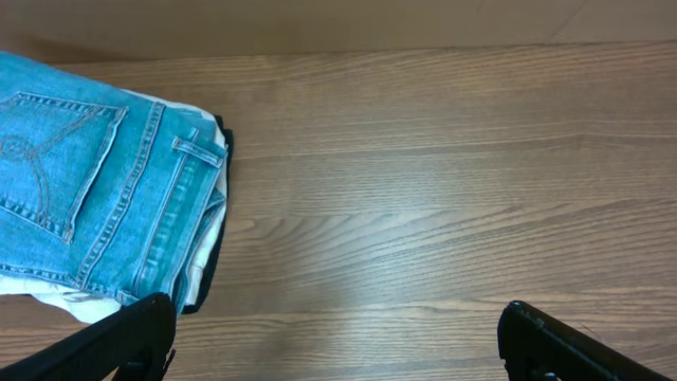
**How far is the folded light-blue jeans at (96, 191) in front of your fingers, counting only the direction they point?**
22.8 centimetres.

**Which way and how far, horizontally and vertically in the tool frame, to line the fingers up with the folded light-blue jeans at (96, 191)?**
23.7 centimetres to the left, 7.4 centimetres down.

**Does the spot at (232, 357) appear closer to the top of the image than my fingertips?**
No.

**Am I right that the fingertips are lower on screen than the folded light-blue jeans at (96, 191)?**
Yes.

